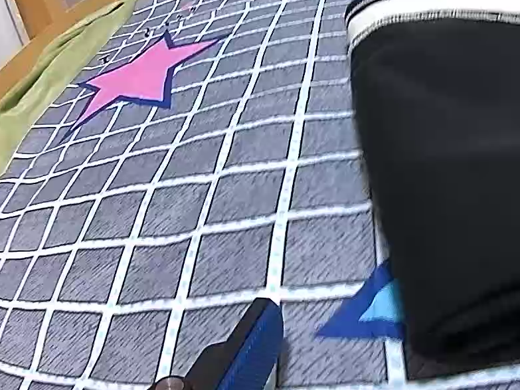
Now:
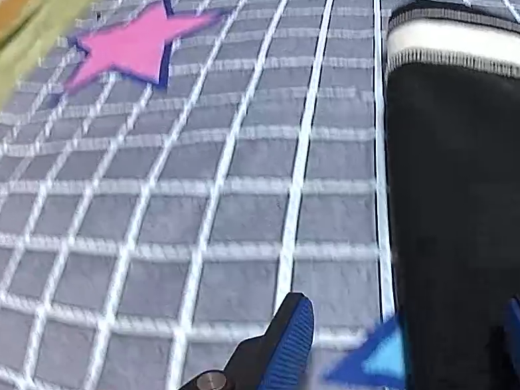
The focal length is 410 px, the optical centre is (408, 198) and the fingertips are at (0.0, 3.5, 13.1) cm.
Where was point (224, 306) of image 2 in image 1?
[220, 275]
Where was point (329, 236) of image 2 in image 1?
[323, 199]
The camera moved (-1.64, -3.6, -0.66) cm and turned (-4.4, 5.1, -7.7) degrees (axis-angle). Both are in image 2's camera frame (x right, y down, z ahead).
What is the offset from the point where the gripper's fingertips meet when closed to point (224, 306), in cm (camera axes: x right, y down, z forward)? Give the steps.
Same point in image 1: (220, 275)
Lens distortion: too large to triangulate
Estimated depth: about 15.1 cm
Right of the camera: about -7.5 cm
Down from the camera: about 4.4 cm
From the fingertips = (right, down, depth) - fingertips = (-7.5, 4.4, 15.1) - (0.0, 3.5, 13.1) = (-7.5, 0.9, 2.0) cm
Between the fingers? no
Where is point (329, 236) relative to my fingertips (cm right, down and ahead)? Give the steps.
Same point in image 1: (323, 199)
Lens distortion: small
With the camera's turn undone = (323, 199) rotated by (4.4, -5.1, 7.7) degrees = (287, 153)
Disparity in y = 153 - 236 = -83 px
Pixels from centre = 153 - 198 = -45 px
Depth = (focal length * move down - pixels from centre * move ahead) / disparity = (410 * (-3.6) - (-45) * (-0.66)) / (-83) = (-1476 - 29.7) / (-83) = -1505.7 / (-83) = 18.1 cm
Right of the camera = (x - centre x) * depth / focal length = (329 - 408) * 18.1 / 410 = -3.5 cm
Down from the camera = (y - centre y) * depth / focal length = (236 - 198) * 18.1 / 410 = 1.7 cm
From the fingertips = (right, down, depth) - fingertips = (-3.5, 1.7, 18.1) - (0.0, 3.5, 13.1) = (-3.5, -1.8, 5.0) cm
Between the fingers? no
